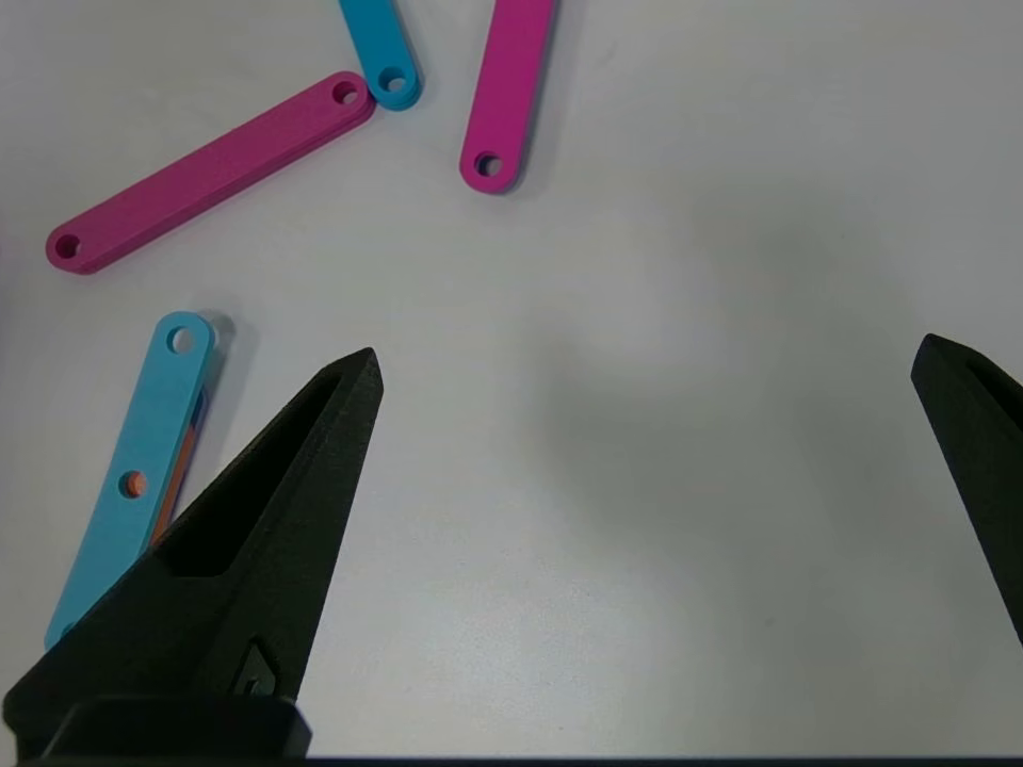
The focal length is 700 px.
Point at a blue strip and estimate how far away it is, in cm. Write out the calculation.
Location: (165, 397)
Endpoints: (106, 476), (162, 496)
Apparent span = √((162 - 106)² + (496 - 476)²) = 59 px
Actual span ≈ 2.0 cm
Distance = focal length · actual span / apparent span = 700 · 2.0 / 59 = 23.7 cm
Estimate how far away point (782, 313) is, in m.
0.237
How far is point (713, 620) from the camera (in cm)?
22.3
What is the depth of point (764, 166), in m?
0.246
